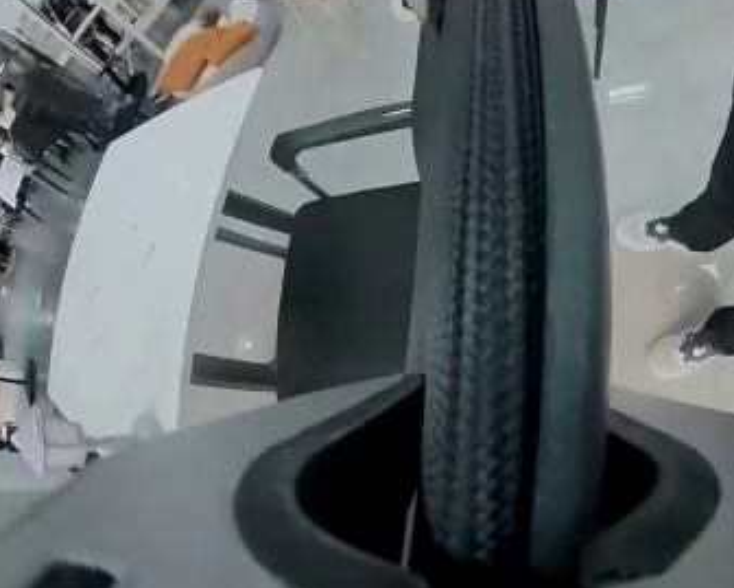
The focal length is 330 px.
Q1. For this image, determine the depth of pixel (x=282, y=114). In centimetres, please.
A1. Depth: 171.2 cm.

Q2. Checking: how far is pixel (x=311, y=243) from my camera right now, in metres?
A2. Maybe 0.749 m.

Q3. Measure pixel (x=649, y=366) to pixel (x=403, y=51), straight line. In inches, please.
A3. Somewhere around 68.1 in.

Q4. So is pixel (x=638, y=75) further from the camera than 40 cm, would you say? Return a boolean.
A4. true

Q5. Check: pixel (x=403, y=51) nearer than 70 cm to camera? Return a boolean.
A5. false

